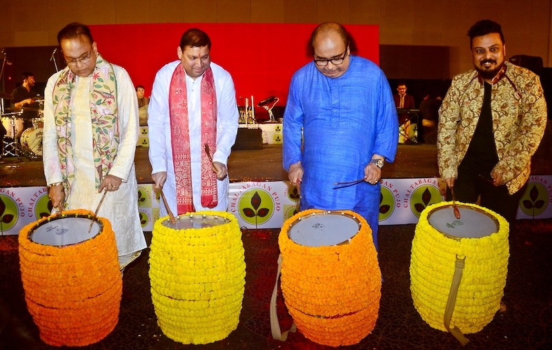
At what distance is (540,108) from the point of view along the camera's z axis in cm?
214

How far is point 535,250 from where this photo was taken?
310cm

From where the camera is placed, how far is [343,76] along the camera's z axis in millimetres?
2119

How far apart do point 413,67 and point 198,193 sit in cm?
995

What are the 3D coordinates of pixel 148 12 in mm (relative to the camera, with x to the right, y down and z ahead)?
(-3159, -4024, 10570)

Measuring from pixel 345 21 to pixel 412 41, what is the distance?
1.85m

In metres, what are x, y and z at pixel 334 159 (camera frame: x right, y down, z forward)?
(0.30, -0.08, 2.13)

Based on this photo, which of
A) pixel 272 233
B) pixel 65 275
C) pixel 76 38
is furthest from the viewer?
pixel 272 233

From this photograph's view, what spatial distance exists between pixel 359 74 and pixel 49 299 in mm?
1718

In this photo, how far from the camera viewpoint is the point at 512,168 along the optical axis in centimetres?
216

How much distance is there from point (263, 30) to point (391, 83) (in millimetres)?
3607

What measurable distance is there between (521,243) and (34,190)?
156 inches

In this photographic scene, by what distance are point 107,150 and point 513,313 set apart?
2.31 m

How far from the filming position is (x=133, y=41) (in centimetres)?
992

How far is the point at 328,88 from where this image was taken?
6.99 feet

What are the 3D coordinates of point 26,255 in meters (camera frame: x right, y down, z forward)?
(-1.02, 0.33, 1.74)

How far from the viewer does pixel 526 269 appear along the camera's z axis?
2768mm

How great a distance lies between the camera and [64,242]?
1959 mm

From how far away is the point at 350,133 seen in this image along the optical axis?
211 centimetres

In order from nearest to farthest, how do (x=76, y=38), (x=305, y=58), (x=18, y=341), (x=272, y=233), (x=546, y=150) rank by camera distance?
(x=18, y=341) → (x=76, y=38) → (x=272, y=233) → (x=546, y=150) → (x=305, y=58)

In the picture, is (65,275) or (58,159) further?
(58,159)

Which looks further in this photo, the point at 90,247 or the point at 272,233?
the point at 272,233
